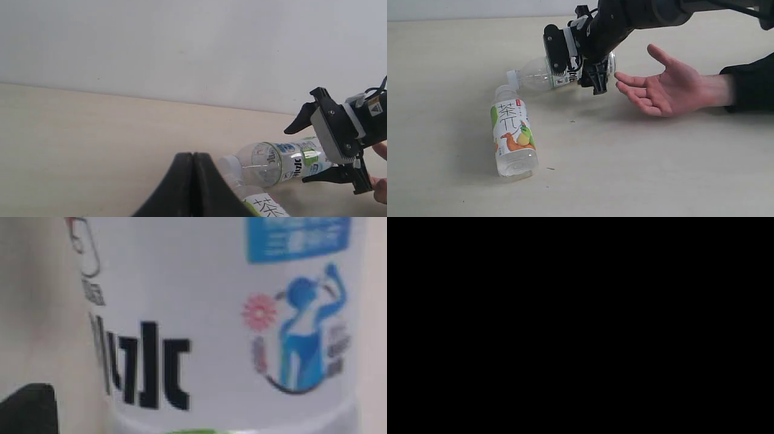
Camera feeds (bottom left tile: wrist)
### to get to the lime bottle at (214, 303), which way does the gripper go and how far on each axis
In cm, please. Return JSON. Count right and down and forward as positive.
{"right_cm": -0.5, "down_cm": -3.2, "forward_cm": -0.8}

